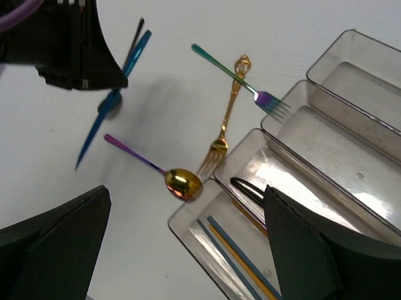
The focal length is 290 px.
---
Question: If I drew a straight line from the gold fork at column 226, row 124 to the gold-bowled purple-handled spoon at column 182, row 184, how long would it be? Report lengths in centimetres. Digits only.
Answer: 10.6

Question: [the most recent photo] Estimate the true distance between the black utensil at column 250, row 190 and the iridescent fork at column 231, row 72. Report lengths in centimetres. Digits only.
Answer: 18.6

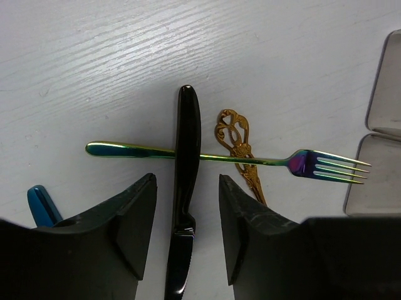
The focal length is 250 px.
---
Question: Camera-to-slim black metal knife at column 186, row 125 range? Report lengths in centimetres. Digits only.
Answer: 16.6

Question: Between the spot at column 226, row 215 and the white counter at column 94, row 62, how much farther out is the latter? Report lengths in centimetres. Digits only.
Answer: 3.7

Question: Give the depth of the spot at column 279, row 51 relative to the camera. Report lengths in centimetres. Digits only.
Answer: 17.1

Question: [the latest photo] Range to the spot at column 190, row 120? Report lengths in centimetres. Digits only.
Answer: 16.5

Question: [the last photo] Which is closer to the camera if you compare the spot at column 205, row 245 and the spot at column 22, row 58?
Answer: spot at column 22, row 58

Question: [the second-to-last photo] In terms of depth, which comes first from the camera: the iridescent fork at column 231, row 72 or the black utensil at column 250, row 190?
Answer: black utensil

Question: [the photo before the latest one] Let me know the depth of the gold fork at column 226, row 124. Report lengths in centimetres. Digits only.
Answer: 41.6

